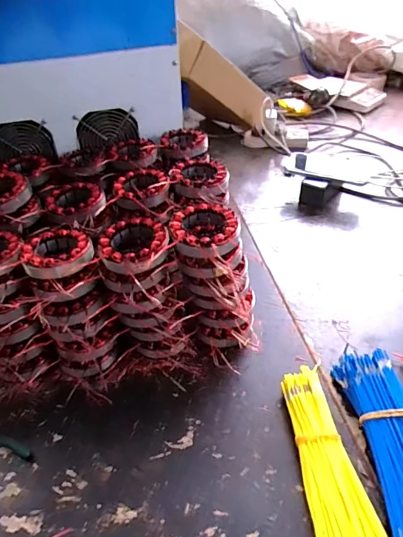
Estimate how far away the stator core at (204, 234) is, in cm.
49.9
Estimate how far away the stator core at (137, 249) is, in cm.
48.8
